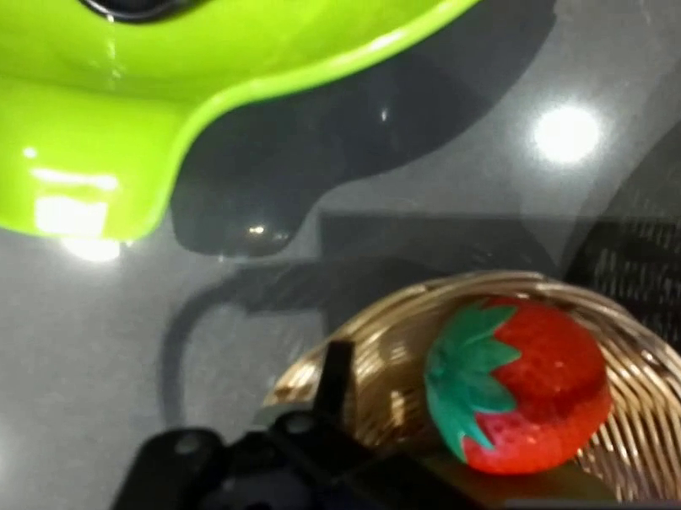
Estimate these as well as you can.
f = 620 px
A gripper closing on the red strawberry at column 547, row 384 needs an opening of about 45 millimetres.
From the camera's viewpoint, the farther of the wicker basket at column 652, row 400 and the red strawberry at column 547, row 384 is the wicker basket.
